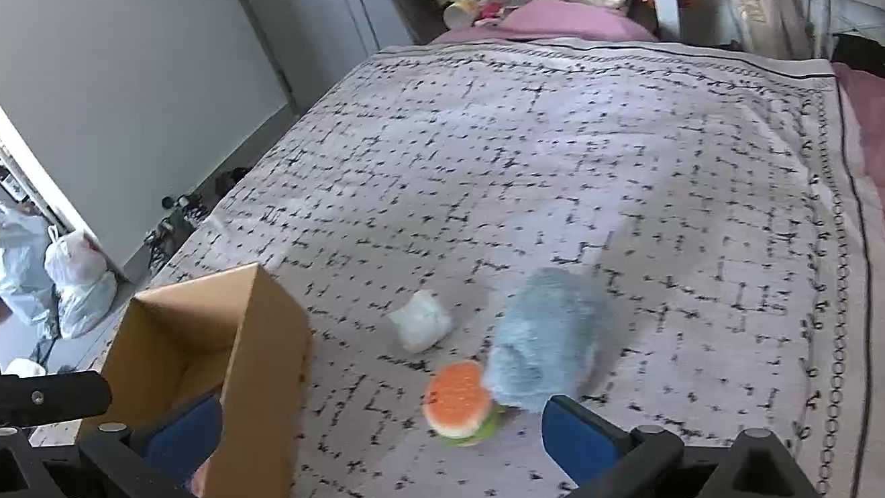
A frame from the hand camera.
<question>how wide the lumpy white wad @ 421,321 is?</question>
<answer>0.043 metres</answer>
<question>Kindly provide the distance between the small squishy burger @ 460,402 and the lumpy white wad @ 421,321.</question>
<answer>0.082 metres</answer>
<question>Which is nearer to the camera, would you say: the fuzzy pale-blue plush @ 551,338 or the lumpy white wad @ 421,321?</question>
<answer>The fuzzy pale-blue plush</answer>
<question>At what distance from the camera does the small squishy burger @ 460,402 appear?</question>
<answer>0.301 metres</answer>
